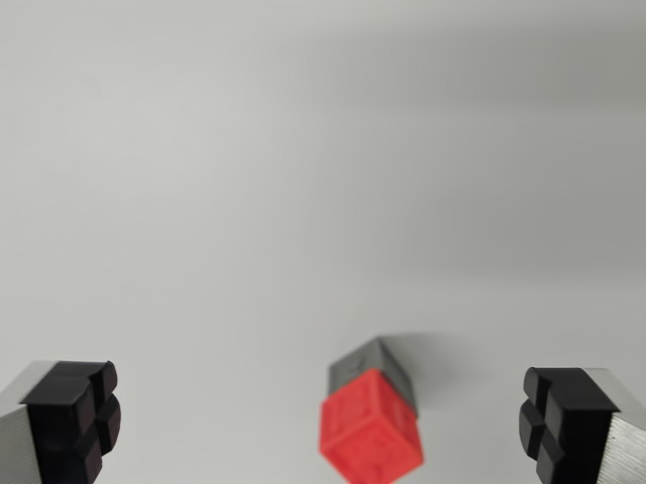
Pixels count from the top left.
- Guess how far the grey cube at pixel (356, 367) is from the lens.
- I'd estimate 0.426 m.
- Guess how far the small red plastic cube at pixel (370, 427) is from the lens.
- I'd estimate 0.351 m.
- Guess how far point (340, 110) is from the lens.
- I'd estimate 0.387 m.
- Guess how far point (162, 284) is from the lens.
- I'd estimate 0.436 m.
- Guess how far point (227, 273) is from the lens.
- I'd estimate 0.431 m.
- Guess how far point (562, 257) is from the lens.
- I'd estimate 0.418 m.
